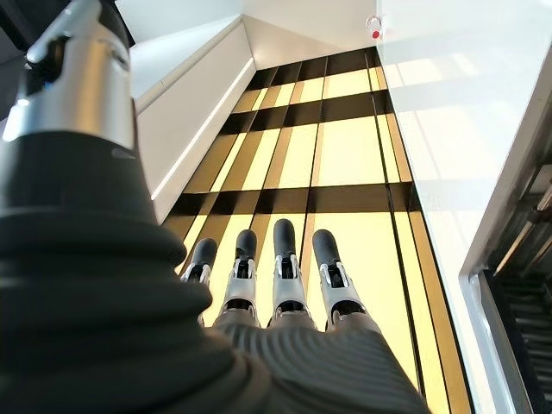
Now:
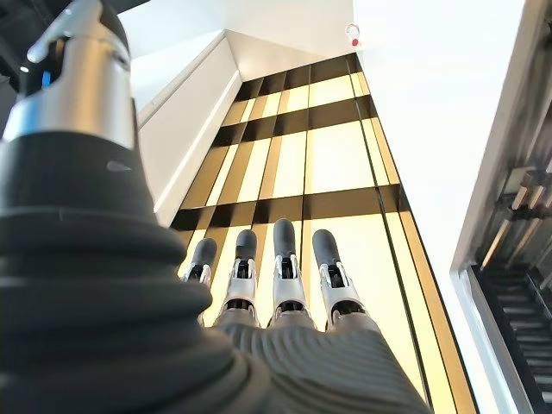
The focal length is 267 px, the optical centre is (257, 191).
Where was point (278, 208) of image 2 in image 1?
[282, 199]
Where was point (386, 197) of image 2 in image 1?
[396, 195]
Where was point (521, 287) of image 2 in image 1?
[536, 297]
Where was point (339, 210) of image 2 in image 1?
[345, 206]
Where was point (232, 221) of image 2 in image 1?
[235, 209]
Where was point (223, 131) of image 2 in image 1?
[233, 118]
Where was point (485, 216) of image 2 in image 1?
[505, 217]
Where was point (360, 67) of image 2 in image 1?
[379, 62]
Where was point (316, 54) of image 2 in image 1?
[334, 46]
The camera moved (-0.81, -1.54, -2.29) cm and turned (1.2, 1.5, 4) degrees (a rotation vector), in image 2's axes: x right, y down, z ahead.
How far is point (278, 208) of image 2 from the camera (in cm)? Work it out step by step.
Same point in image 1: (282, 199)
Lens distortion: small
Without the rotation = (282, 199) rotated by (-1.2, -1.5, -4) degrees = (276, 203)
Shift in y = 203 - 208 = -5 px, too small to triangulate
Estimated depth: about 84.7 cm
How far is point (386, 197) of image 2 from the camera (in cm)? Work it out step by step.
Same point in image 1: (396, 195)
Lens distortion: small
Without the rotation = (396, 195) rotated by (-1.2, -1.5, -4) degrees = (387, 191)
Shift in y = 191 - 197 = -6 px, too small to triangulate
Estimated depth: about 76.0 cm
